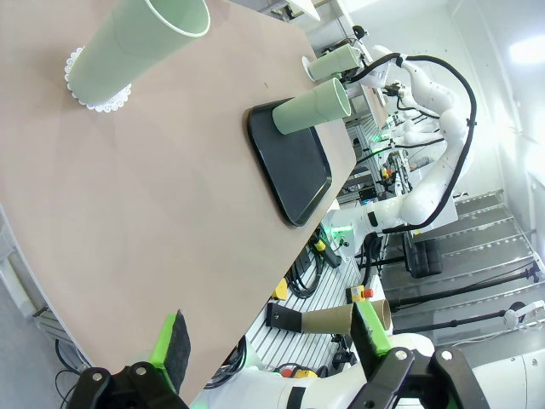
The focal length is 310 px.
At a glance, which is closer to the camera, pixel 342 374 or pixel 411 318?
pixel 342 374

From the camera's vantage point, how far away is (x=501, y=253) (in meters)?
3.382

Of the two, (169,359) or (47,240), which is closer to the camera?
(169,359)

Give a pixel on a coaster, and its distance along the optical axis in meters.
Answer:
(114,101), 0.328 meters

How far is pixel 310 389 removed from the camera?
1.436 ft

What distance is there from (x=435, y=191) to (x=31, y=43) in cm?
112.3

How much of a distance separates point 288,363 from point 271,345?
3.42 inches

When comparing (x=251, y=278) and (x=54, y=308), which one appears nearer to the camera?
(x=54, y=308)

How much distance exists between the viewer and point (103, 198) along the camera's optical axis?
29.7 centimetres

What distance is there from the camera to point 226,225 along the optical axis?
46.2 cm

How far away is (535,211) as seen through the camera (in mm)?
3057

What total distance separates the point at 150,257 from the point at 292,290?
0.577 meters

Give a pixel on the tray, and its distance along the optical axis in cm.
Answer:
(289, 166), 68.4 cm

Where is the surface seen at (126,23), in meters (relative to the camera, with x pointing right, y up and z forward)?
(-0.120, 0.151, 0.203)

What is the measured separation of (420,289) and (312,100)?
3964 millimetres

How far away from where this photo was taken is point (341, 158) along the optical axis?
3.407 ft

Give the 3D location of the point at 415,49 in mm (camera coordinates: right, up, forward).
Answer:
(2109, 2316, 3803)

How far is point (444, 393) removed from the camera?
8.4 centimetres

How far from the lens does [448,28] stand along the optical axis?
342.3 centimetres
